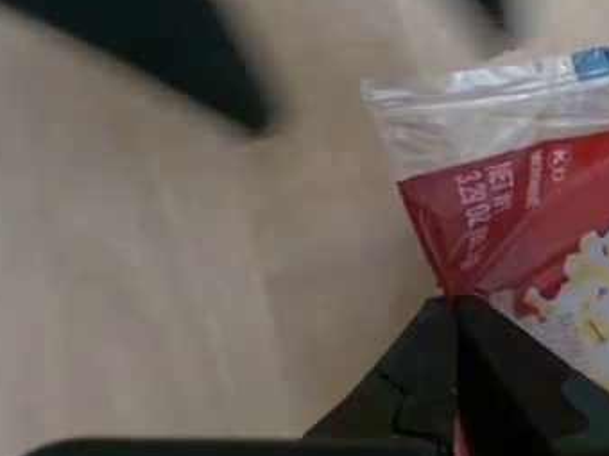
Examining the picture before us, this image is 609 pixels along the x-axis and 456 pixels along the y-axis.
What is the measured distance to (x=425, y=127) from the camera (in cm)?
12.5

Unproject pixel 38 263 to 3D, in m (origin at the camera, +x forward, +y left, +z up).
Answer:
(0.148, 0.062, -0.008)

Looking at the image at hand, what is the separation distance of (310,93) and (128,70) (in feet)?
0.166

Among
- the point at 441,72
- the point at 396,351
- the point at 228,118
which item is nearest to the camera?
the point at 396,351

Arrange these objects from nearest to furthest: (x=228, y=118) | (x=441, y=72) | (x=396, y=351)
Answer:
(x=396, y=351) < (x=228, y=118) < (x=441, y=72)

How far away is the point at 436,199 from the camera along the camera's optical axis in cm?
11.5

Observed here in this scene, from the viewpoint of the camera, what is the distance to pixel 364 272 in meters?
0.133

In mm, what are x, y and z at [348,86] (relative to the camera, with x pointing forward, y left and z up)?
(139, -11, 34)

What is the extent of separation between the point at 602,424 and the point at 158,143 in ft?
0.386

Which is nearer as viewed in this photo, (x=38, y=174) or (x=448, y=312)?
(x=448, y=312)

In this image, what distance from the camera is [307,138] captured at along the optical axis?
139 mm

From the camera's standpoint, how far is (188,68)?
0.100 meters

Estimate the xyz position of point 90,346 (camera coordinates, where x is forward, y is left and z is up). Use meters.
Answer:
(0.143, 0.048, -0.027)

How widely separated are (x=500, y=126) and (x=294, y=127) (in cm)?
4.8

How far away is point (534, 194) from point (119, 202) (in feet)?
0.314

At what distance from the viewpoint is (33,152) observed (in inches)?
5.96

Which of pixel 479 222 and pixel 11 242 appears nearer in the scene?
pixel 479 222

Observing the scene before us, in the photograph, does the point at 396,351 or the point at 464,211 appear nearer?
the point at 396,351

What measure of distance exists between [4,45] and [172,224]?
0.064 m

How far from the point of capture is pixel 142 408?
5.46 inches

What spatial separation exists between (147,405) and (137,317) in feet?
0.065

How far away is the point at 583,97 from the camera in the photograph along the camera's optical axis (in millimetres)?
117

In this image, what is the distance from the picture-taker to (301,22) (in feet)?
0.469
